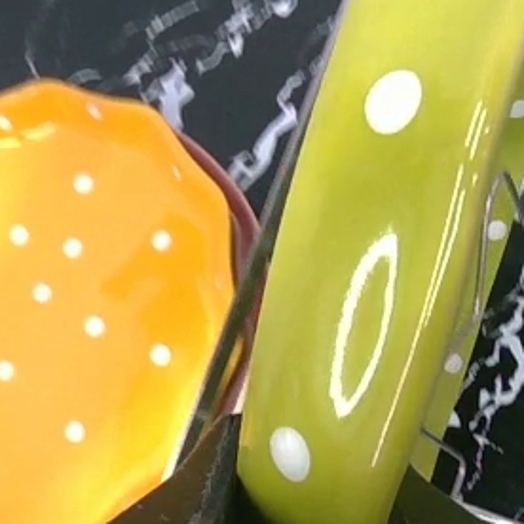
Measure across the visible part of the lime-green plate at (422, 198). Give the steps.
True span ≈ 2.2 cm
Edges: (293, 180), (479, 232)
Apparent span = √((479 - 293)² + (232 - 180)²) = 193 px
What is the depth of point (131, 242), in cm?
28.7
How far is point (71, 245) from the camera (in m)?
0.294
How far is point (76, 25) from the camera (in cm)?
36.4
